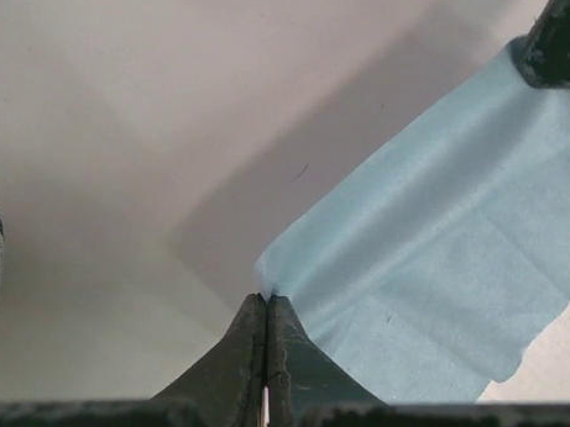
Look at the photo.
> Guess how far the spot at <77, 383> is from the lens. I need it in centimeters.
18.3 cm
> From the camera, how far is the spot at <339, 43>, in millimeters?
185 mm
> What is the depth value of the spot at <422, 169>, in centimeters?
17.3 cm
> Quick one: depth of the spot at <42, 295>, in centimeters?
18.3 cm
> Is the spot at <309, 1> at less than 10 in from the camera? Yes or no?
yes
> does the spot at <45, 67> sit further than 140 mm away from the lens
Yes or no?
yes
